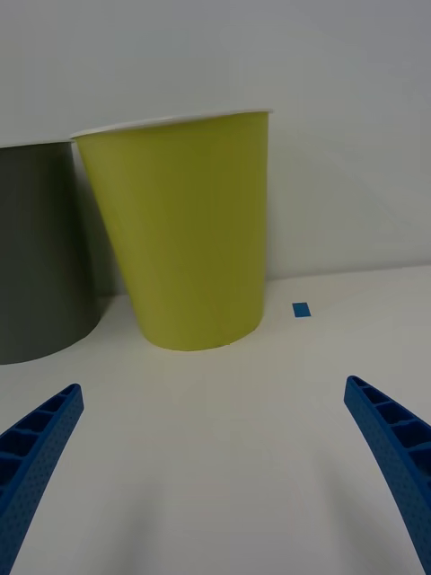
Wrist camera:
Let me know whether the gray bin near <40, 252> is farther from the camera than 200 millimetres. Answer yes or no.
yes

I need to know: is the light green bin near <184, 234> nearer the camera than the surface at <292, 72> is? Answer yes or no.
yes

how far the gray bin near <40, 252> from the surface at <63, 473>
about 22.7 centimetres

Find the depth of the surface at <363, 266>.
about 53.0 centimetres

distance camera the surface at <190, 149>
about 29.1 centimetres

